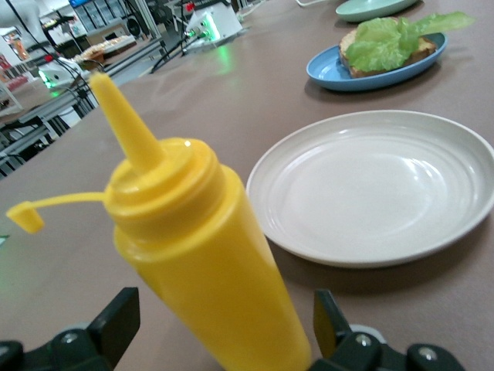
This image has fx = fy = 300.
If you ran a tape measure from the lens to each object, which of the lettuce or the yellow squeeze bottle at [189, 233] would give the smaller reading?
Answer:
the yellow squeeze bottle
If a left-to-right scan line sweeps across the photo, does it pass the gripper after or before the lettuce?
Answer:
before
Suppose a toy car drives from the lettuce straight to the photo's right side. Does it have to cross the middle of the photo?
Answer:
no
